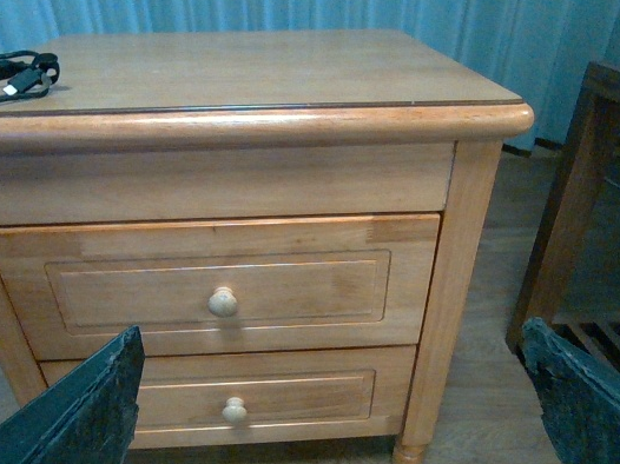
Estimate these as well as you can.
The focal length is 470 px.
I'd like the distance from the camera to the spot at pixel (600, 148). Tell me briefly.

That's 0.637 m.

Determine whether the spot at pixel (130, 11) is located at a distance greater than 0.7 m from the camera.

yes

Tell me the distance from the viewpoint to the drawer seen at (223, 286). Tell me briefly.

Estimated at 0.408 m.

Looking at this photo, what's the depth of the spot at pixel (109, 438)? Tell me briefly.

About 0.085 m.

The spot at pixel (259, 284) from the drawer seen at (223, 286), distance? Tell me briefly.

They're about 0.032 m apart.

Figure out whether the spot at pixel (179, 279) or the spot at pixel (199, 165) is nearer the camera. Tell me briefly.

The spot at pixel (199, 165), by the look of it.

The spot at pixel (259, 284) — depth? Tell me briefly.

Maybe 0.411 m.

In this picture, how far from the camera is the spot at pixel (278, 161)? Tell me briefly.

I'd say 0.353 m.

